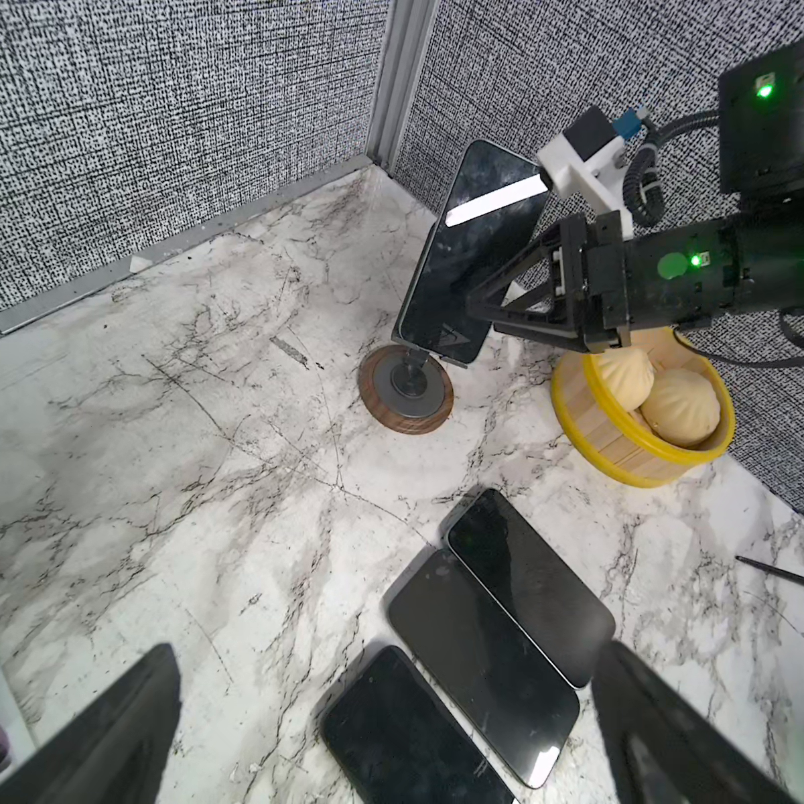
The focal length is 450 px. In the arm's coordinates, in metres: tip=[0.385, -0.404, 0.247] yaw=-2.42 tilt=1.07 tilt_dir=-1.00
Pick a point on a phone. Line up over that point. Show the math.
Phone: pixel (510, 559)
Where the gripper would land: (284, 713)
Gap right in the image: about 0.171 m
Gap up in the image: about 0.099 m
Image right, in the arm's axes = (cos(yaw), sin(yaw)) = (cos(-2.42), sin(-2.42)) = (-0.751, -0.661)
Image up, in the arm's axes = (-sin(yaw), cos(yaw)) = (0.661, -0.751)
Move = gap right * image right + gap up * image up = 0.171 * (-0.751, -0.661) + 0.099 * (0.661, -0.751) = (-0.063, -0.187) m
New position = tip + move = (0.385, -0.404) + (-0.063, -0.187) = (0.322, -0.591) m
Length of the move = sqrt((-0.063)^2 + (-0.187)^2) = 0.197 m
Lined up to begin with (within 0.02 m)? 0.197 >= 0.02, so no
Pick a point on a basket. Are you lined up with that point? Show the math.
Basket: pixel (609, 433)
Where the gripper would land: (284, 713)
Gap right in the image: about 0.272 m
Gap up in the image: about 0.205 m
Image right, in the arm's axes = (cos(yaw), sin(yaw)) = (cos(-2.42), sin(-2.42)) = (-0.751, -0.661)
Image up, in the arm's axes = (-sin(yaw), cos(yaw)) = (0.661, -0.751)
Move = gap right * image right + gap up * image up = 0.272 * (-0.751, -0.661) + 0.205 * (0.661, -0.751) = (-0.069, -0.334) m
New position = tip + move = (0.385, -0.404) + (-0.069, -0.334) = (0.316, -0.738) m
Length of the move = sqrt((-0.069)^2 + (-0.334)^2) = 0.341 m
Lined up (within 0.02 m)? 0.341 >= 0.02, so no
